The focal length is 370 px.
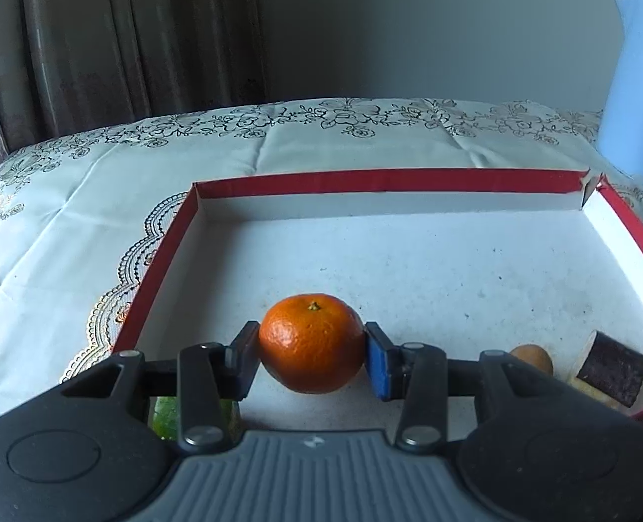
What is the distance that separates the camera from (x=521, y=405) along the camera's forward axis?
2.56 inches

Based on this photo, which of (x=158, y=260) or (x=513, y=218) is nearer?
(x=158, y=260)

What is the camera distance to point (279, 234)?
0.829ft

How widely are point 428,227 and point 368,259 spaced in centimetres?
5.3

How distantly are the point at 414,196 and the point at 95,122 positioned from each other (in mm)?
678

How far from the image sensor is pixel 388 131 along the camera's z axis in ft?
1.276

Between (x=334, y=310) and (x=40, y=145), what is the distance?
605mm

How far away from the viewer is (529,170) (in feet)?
0.800

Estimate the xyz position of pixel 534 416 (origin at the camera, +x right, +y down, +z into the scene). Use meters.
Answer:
(0.043, 0.032, 0.061)

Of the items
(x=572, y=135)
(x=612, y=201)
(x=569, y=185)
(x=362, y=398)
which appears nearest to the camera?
(x=362, y=398)

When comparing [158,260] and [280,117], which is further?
[280,117]

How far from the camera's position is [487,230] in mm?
244

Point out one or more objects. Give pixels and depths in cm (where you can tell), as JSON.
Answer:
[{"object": "small brown fruit", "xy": [533, 358]}, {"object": "orange mandarin", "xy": [312, 344], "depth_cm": 12.6}, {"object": "red-rimmed white box", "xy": [389, 180], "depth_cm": 25.1}]

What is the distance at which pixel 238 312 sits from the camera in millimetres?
204

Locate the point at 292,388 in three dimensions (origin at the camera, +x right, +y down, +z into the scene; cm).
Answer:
(-1.1, 4.7, 13.2)

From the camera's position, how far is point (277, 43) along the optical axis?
1031 millimetres

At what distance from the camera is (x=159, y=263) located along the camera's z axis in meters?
0.196

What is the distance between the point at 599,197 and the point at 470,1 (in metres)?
0.833
